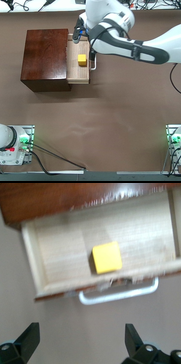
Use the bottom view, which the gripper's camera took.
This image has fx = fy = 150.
Aligning the TCP with the block at [106, 257] requires a shift to the right.
Looking down the gripper's axis, the fingertips are behind the handle at [118, 295] by 18 centimetres.
For the fingers to point right at the block at [106, 257], the wrist-cam view says move up.
Measured left/right from the fingertips, the handle at [118, 295] sits 7 centimetres to the right.
Ignoring sideways offset, the block at [106, 257] is ahead of the fingertips along the tool axis by 12 centimetres.
